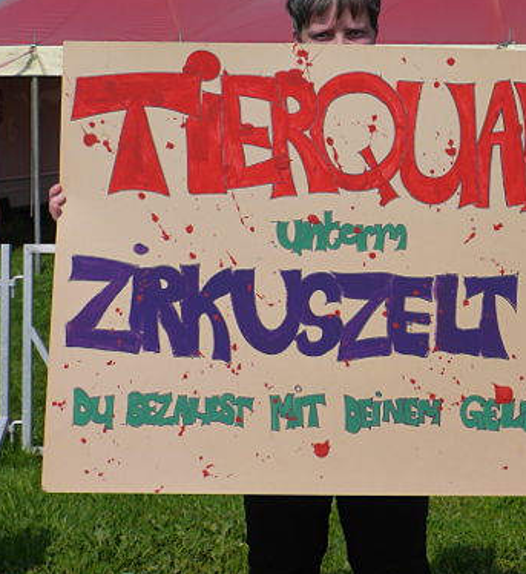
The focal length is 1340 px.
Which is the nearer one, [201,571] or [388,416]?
[388,416]

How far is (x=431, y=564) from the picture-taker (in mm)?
4539

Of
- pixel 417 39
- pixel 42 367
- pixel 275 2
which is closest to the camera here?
pixel 42 367

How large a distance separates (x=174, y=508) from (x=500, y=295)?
238 centimetres

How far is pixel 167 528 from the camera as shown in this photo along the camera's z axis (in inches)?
193

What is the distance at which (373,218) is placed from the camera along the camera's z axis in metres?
3.09

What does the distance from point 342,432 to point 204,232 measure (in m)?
0.56

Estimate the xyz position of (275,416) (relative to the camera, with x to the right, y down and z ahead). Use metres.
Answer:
(0.03, 0.30, 3.11)

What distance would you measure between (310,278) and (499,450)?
589 mm

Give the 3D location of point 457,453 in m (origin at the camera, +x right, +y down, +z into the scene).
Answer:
(0.45, 0.38, 3.08)

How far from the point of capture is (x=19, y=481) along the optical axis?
5.37m

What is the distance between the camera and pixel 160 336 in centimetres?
314

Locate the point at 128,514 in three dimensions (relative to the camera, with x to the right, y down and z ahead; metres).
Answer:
(-0.49, 0.83, 5.04)

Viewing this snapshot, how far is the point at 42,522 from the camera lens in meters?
4.95

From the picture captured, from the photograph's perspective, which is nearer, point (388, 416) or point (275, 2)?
point (388, 416)

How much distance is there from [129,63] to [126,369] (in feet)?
2.32

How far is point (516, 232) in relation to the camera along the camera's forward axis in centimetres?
307

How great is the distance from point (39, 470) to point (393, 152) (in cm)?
298

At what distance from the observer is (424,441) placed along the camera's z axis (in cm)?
308

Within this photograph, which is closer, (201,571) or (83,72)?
(83,72)

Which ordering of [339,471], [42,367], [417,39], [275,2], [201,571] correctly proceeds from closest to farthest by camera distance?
[339,471] → [201,571] → [42,367] → [417,39] → [275,2]

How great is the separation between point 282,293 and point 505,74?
28.7 inches

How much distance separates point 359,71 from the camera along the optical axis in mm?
3040
